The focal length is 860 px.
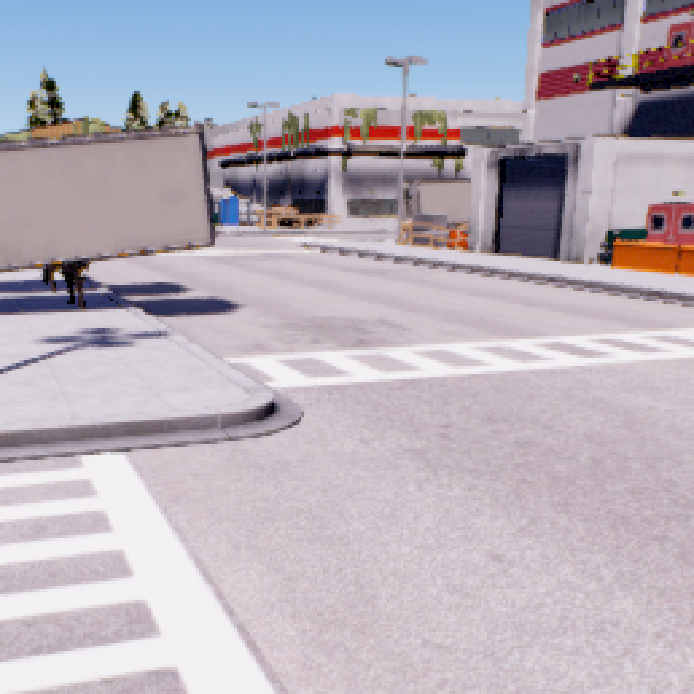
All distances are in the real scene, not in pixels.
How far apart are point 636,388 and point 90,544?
390 inches

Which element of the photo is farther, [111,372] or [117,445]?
[111,372]

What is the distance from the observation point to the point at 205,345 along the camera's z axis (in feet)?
58.9

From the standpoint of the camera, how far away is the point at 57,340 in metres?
16.8

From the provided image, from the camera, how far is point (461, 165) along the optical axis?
8275 centimetres

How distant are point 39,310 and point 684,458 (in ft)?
52.5

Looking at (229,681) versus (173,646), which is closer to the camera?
(229,681)

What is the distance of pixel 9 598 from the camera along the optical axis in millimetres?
6264

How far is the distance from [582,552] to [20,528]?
16.8 feet

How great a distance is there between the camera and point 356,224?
7949 cm

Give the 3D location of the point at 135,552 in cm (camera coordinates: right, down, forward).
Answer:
(-186, 182, 722)

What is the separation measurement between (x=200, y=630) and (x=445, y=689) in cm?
179

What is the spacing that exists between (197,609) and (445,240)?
4162 centimetres

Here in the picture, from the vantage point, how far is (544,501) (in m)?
8.86

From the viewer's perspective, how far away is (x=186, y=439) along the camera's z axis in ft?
34.7

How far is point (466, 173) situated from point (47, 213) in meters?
66.7

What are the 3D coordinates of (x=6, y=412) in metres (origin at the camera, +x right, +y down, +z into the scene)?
(-4.50, 0.89, 10.94)

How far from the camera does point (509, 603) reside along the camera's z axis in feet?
21.4

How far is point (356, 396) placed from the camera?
1347 cm

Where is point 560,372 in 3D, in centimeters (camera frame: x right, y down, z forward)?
(369, 55, 1565)

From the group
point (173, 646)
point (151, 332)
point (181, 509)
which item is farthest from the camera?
point (151, 332)

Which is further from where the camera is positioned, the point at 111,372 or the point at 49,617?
the point at 111,372

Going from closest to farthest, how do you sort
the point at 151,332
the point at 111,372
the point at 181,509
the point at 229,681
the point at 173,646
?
the point at 229,681, the point at 173,646, the point at 181,509, the point at 111,372, the point at 151,332
